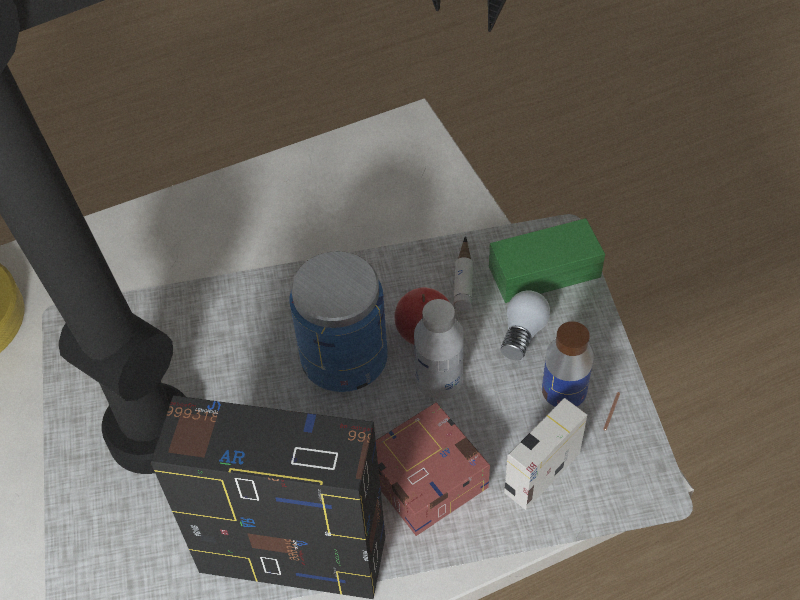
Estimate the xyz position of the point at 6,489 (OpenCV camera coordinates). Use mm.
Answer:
(-379, 183, 1086)

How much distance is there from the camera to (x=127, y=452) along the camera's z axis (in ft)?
3.494

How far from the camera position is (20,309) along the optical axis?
1194mm

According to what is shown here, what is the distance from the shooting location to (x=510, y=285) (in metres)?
1.173

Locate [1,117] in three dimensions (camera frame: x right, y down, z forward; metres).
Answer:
(-0.253, -0.116, 0.715)

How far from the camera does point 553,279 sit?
3.899 ft

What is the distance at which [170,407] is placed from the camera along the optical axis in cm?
88.5

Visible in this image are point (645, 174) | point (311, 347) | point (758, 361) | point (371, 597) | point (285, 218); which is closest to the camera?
point (371, 597)

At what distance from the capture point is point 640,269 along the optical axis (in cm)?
198.5

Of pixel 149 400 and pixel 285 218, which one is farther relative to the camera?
pixel 285 218

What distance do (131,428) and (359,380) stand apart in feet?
0.738

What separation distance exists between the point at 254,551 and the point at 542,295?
1.396 feet

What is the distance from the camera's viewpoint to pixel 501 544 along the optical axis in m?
1.035

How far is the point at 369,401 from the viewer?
1.130m

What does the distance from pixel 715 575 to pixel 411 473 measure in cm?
80.3

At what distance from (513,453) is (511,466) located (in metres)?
0.017

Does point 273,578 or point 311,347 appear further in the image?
point 311,347
